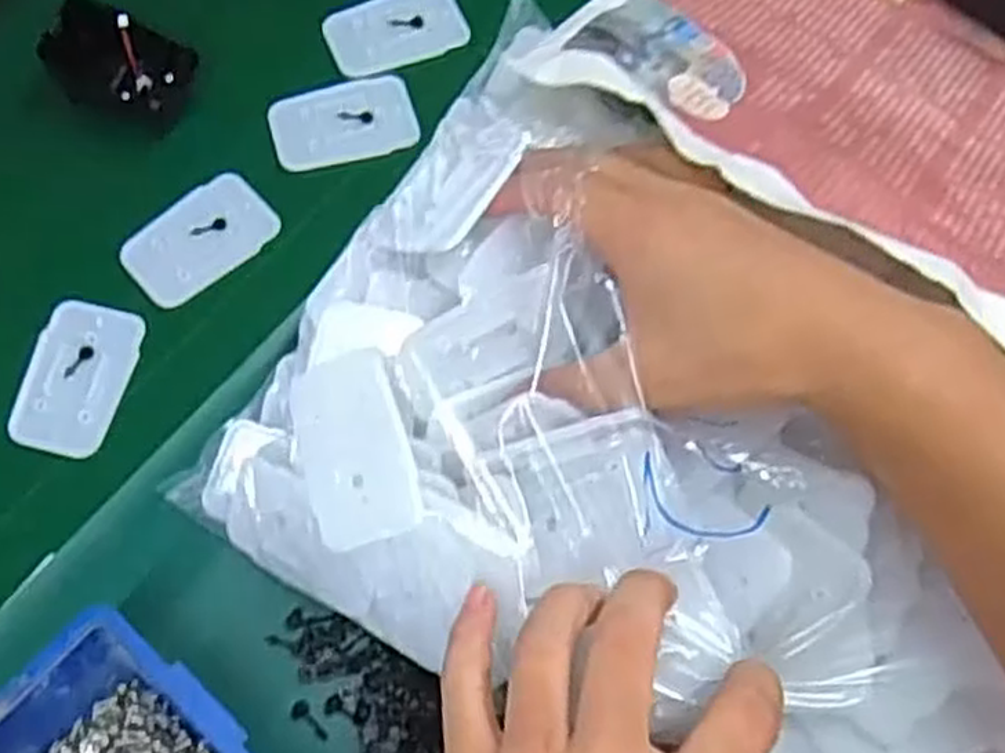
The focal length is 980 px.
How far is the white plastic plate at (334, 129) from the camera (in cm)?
48.0
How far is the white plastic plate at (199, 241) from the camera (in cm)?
45.7
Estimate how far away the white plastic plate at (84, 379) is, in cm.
43.1
